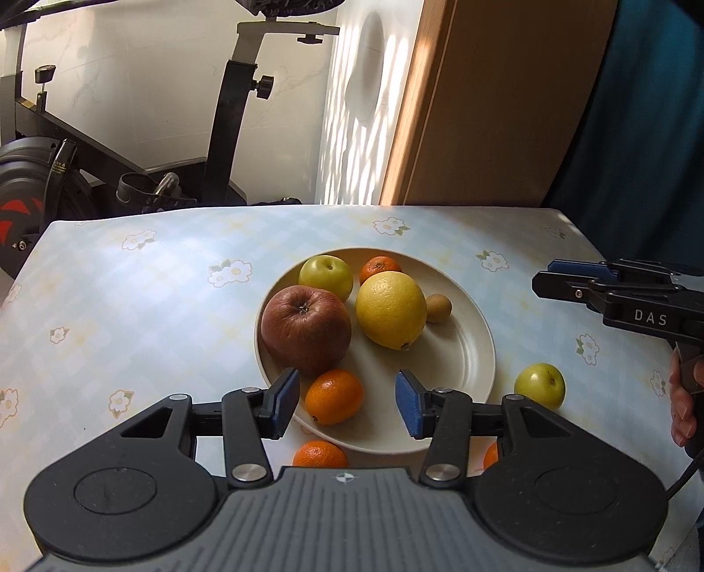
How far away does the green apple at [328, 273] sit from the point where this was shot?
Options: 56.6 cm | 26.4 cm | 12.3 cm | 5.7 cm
26.4 cm
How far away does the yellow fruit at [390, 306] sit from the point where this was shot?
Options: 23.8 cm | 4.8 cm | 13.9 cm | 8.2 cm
23.8 cm
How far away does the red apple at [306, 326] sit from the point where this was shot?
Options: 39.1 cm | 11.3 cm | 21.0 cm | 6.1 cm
21.0 cm
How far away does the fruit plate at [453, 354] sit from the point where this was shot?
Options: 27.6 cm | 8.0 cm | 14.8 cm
27.6 cm
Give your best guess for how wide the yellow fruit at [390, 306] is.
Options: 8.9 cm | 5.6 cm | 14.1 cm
5.6 cm
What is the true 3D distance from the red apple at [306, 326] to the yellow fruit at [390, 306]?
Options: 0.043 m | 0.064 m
0.064 m
